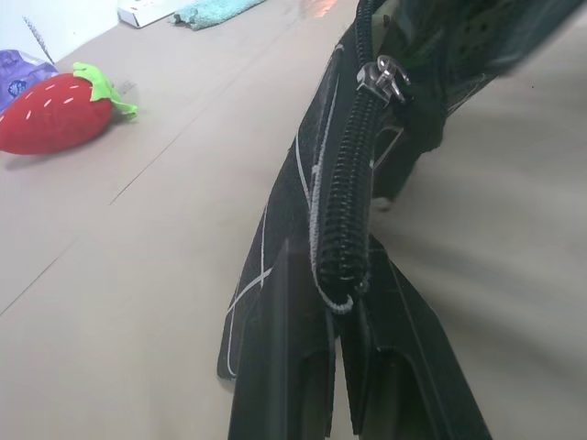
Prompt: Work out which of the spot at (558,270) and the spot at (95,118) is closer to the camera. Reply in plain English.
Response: In the depth comparison of the spot at (558,270) and the spot at (95,118), the closer one is the spot at (558,270).

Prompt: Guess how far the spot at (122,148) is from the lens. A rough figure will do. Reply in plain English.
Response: The spot at (122,148) sits 313 mm from the camera.

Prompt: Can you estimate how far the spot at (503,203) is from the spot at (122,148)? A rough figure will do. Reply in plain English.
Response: A string stretched from the spot at (122,148) to the spot at (503,203) would measure 291 mm.

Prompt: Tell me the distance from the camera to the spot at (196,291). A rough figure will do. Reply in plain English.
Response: The photo places the spot at (196,291) at a depth of 185 mm.

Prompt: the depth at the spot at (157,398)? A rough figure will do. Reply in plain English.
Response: In this image, the depth of the spot at (157,398) is roughly 150 mm.

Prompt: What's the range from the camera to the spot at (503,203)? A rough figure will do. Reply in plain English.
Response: Seen from the camera, the spot at (503,203) lies at a depth of 178 mm.

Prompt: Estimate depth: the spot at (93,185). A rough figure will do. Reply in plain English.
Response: From the viewpoint of this photo, the spot at (93,185) is 282 mm away.

